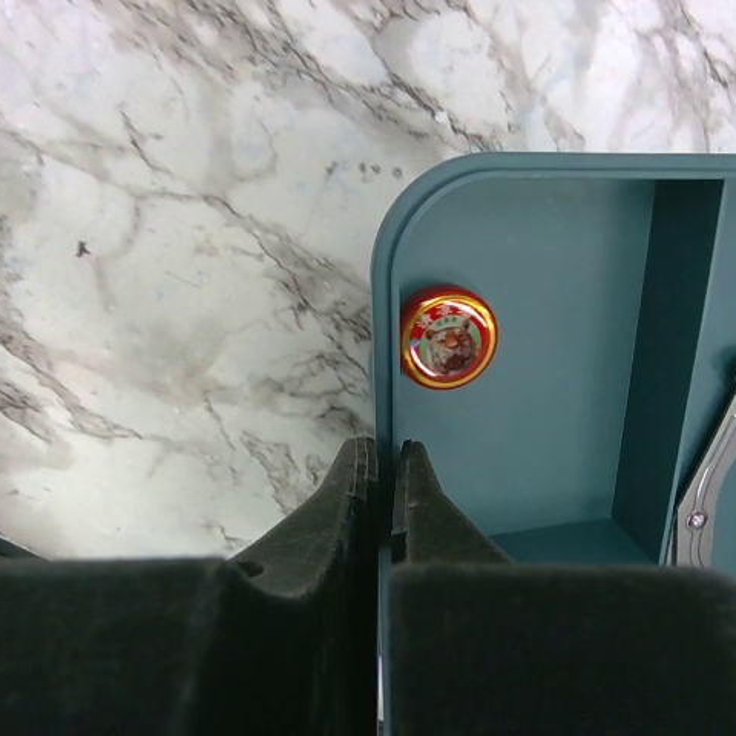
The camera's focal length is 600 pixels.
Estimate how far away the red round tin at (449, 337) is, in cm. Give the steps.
Physical size: about 2.7 cm
Edge pixels: (449, 285), (449, 388)
Apparent size = 388 - 285 = 103 px
Depth = focal length * physical size / apparent size = 600 * 2.7 / 103 = 15.7 cm
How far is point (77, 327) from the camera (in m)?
0.280
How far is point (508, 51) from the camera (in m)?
0.315
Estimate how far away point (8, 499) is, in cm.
29.4
